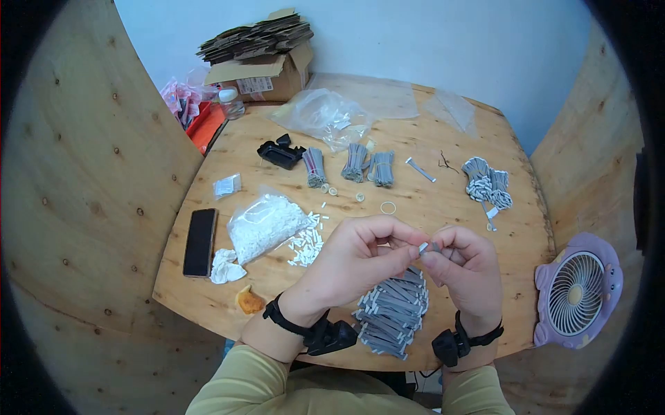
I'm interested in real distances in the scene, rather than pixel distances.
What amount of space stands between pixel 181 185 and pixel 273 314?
479 mm

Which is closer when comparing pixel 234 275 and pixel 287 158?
pixel 234 275

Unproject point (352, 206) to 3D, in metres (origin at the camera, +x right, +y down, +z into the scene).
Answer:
(0.059, 0.010, 0.451)

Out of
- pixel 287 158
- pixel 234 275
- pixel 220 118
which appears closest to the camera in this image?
pixel 234 275

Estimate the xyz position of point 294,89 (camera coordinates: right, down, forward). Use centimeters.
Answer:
(-9.9, -37.3, 62.8)

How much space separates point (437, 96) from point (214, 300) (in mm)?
946

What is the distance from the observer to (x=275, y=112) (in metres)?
0.63

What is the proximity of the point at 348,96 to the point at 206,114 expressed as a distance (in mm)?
515

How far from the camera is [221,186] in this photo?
1.593 ft

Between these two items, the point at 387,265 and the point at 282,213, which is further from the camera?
the point at 282,213

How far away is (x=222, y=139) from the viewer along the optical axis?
1.956 ft

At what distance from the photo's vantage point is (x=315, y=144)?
1.797 feet

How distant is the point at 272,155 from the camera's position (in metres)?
0.53

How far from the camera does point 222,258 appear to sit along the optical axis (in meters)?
0.39

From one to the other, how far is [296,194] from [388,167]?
213 millimetres

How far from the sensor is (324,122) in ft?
1.76

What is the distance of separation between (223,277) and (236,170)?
0.28 meters

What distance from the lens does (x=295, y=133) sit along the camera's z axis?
564 millimetres

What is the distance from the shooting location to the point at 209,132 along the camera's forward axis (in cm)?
60.6

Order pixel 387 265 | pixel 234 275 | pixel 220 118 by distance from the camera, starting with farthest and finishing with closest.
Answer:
pixel 220 118, pixel 234 275, pixel 387 265

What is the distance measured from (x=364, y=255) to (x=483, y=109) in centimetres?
89.7

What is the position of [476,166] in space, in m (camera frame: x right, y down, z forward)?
(0.386, -0.092, 0.437)
